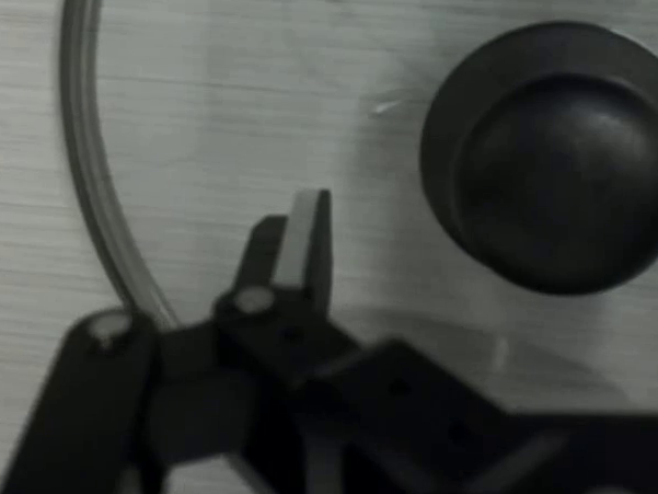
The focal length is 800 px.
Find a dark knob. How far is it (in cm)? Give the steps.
Position in the image: (557, 142)
Edges: (500, 274), (620, 35)
Size in pixels = √((620 − 500)² + (274 − 35)²) = 267 px
Physical size ≈ 5.6 cm
Depth = focal length × physical size ÷ size in pixels = 800 × 5.6 ÷ 267 = 16.8 cm
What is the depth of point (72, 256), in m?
0.23
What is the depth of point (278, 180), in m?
0.22
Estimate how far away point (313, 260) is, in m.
0.13
